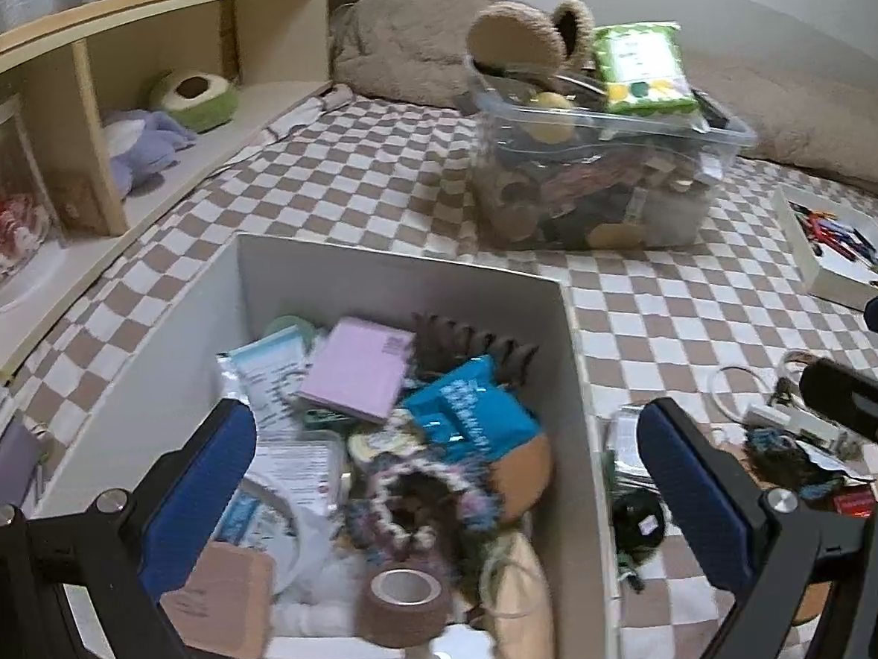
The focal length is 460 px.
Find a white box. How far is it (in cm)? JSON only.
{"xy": [829, 276], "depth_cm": 49.2}
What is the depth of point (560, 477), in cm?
24.7
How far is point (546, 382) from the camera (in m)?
0.318
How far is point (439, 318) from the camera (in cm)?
32.2
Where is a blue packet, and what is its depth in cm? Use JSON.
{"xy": [465, 414], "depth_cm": 27.2}
